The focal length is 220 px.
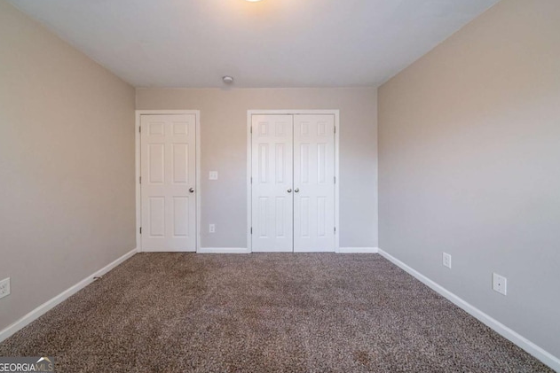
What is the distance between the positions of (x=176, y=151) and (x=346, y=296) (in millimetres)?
2809

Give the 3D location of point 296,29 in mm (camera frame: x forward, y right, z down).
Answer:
(1807, 140, -1311)

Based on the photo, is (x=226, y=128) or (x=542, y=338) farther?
(x=226, y=128)

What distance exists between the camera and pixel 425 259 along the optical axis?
2204mm

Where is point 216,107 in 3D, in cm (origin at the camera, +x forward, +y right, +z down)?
(307, -89, -112)

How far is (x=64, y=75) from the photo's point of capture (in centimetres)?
195

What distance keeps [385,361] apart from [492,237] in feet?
3.83

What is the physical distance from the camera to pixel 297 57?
2229mm

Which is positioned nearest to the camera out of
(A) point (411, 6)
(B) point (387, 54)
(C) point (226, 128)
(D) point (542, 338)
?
(D) point (542, 338)

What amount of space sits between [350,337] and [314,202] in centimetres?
186

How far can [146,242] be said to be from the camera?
123 inches

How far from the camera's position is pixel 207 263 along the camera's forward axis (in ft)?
9.02

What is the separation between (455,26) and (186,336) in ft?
10.2

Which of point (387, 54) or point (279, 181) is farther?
point (279, 181)

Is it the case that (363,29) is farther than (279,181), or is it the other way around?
(279,181)

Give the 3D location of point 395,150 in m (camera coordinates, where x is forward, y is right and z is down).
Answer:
(2.71, 1.45, -0.46)

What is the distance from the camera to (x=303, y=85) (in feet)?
9.75

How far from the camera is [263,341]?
143 cm

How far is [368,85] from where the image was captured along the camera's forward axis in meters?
2.99

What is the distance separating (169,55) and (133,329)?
2.43 m

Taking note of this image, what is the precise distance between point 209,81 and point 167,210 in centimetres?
187

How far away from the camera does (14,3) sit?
1.53 meters

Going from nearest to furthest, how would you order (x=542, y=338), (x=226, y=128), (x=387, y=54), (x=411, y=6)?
1. (x=542, y=338)
2. (x=411, y=6)
3. (x=387, y=54)
4. (x=226, y=128)
